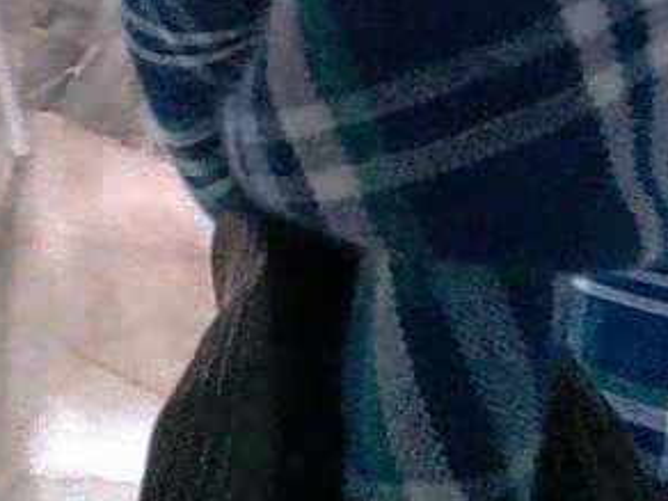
Q: Estimate depth: point (51, 380). Report lengths in centimetres.
A: 85.5 cm
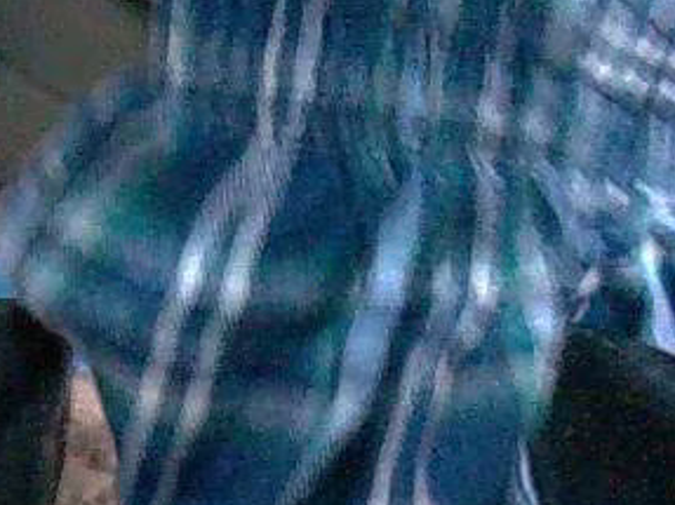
Q: Estimate depth: point (455, 489). Report lengths in centimetres.
A: 8.3 cm
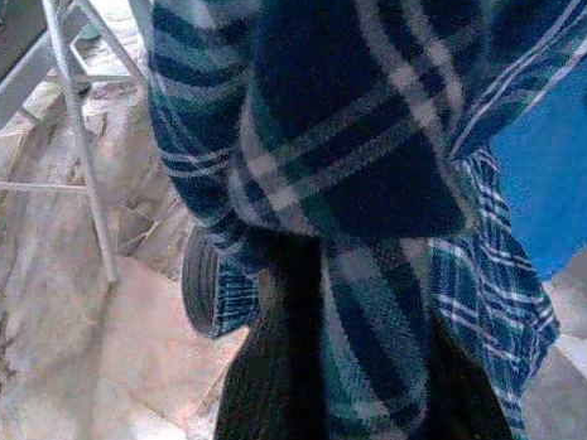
Q: Estimate depth: point (212, 76). Report lengths in centimetres.
A: 6.9 cm
